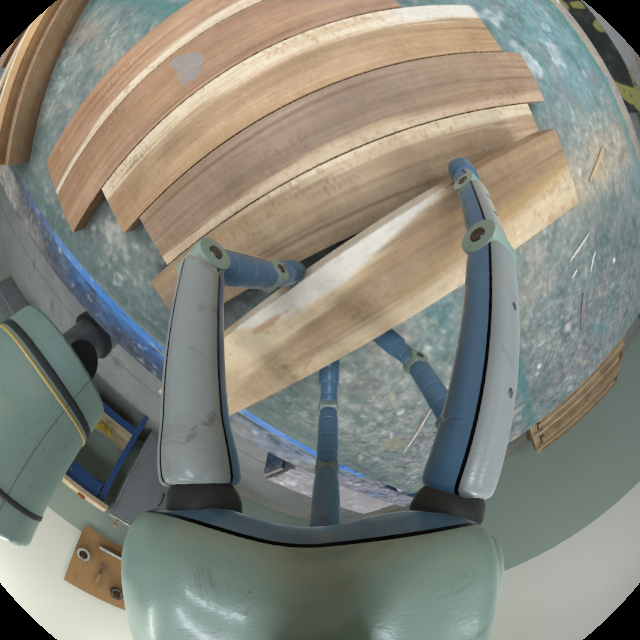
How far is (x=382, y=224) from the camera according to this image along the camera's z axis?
131 mm

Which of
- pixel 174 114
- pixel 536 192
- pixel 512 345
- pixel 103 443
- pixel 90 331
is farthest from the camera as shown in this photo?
pixel 103 443

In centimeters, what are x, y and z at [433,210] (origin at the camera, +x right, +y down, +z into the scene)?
(6.4, -6.2, 12.2)

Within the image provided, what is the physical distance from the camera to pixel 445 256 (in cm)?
13.5

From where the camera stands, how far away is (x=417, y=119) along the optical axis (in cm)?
13.4

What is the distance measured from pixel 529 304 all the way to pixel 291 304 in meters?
0.273

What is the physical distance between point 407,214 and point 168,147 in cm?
19.5

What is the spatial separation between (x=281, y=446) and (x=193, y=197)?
363 mm

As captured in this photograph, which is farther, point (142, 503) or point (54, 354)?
point (142, 503)

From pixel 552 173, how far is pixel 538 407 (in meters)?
0.412

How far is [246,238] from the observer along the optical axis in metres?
0.185

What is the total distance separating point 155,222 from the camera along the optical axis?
17.7 centimetres

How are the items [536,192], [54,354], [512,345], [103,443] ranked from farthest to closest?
[103,443] → [54,354] → [536,192] → [512,345]

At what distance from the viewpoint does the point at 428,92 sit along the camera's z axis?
0.397ft

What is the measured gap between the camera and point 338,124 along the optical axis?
14.1 centimetres

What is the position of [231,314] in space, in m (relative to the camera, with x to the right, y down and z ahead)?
(-0.089, -0.006, 0.241)

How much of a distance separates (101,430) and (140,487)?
2.238 feet

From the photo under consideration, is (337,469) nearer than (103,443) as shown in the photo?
Yes

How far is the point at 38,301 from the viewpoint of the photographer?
1156 millimetres

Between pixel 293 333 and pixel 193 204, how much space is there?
13.4cm

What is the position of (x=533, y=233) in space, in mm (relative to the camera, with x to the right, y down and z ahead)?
(147, -60, 121)

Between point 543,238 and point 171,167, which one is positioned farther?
point 543,238

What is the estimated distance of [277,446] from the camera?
14.36 inches
